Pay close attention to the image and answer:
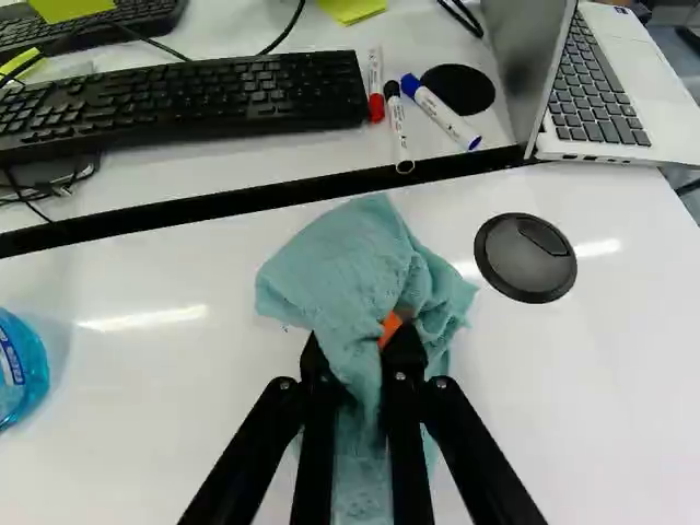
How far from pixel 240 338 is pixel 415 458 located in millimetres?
167

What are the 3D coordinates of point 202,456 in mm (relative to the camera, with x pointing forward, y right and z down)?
(181, -110, 130)

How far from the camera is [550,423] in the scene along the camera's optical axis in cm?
18.6

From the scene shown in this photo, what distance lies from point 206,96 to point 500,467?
1.213ft

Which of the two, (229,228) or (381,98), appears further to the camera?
(381,98)

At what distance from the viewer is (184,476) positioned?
17.7cm

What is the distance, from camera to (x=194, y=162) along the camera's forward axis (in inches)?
10.82

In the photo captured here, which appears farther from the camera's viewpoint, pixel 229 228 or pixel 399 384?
pixel 229 228

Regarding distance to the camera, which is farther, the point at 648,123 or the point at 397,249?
the point at 648,123

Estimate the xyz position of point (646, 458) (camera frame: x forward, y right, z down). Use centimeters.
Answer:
(17.5, 20.6, 13.3)

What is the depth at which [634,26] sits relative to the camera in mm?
342

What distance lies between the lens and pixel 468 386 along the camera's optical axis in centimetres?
19.6

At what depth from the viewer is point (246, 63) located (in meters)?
0.296

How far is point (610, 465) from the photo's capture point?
17.5cm

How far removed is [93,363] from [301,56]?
37.1 centimetres

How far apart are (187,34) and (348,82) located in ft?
0.906

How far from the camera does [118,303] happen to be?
0.223m
